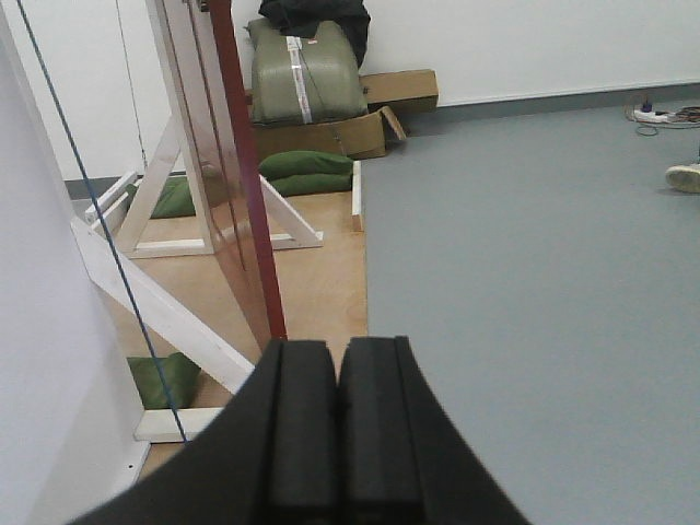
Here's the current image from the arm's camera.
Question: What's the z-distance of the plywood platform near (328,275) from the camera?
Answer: 76.5in

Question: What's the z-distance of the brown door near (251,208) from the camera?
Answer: 46.2in

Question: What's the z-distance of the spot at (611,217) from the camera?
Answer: 84.5in

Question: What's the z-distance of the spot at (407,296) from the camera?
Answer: 70.5in

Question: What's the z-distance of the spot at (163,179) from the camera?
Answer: 81.6in

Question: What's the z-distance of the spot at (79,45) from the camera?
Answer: 107.1in

